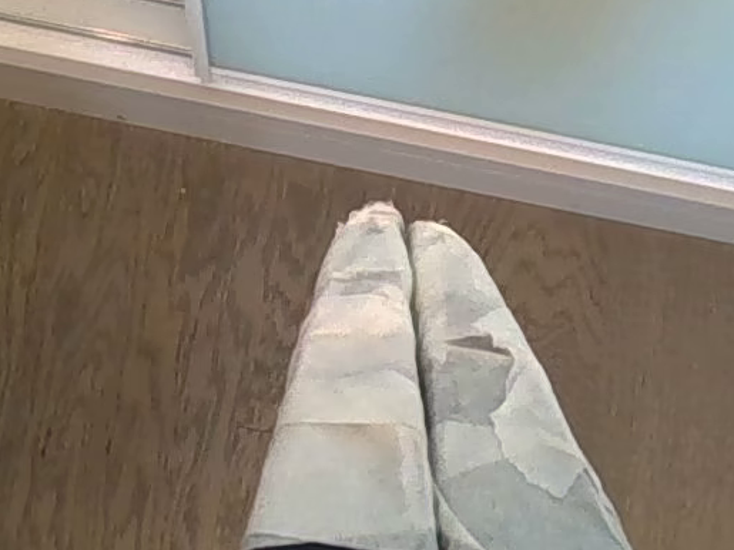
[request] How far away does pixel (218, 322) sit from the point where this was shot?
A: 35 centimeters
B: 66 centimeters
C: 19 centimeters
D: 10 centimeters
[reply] B
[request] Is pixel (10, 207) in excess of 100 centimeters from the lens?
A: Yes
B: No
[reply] B
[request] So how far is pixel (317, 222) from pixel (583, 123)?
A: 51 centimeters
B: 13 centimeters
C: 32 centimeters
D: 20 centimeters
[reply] D
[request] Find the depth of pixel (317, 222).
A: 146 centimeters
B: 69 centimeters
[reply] B
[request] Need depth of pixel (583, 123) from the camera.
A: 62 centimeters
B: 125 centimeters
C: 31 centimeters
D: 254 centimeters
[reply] A
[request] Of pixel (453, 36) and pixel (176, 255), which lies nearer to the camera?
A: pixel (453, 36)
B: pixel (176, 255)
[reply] A
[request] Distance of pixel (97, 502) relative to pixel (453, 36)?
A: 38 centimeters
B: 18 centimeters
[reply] A
